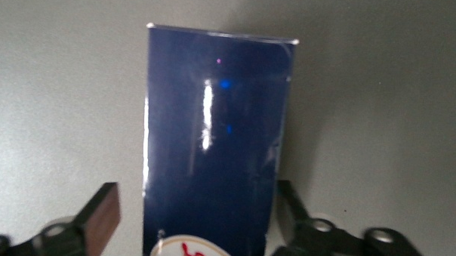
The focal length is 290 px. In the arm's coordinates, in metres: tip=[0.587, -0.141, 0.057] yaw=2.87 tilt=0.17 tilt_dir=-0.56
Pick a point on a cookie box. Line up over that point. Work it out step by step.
Cookie box: at (213, 138)
Spot straight below the gripper: (194, 183)
Gap right in the picture ≈ 0.019 m
Gap up in the picture ≈ 0.039 m
Picture right, in the arm's axes = (cos(yaw), sin(yaw)) = (cos(2.87), sin(2.87)) = (-0.963, 0.268)
Picture up, in the arm's axes = (-sin(yaw), cos(yaw)) = (-0.268, -0.963)
Move = gap right × picture right + gap up × picture up = 0.019 × (-0.963, 0.268) + 0.039 × (-0.268, -0.963) = (-0.029, -0.032) m
Target = tip + move = (0.587, -0.141) + (-0.029, -0.032) = (0.558, -0.173) m
Length of the move = √((-0.029)² + (-0.032)²) = 0.043 m
Already lined up (within 0.02 m)? 0.043 ≥ 0.02, so no
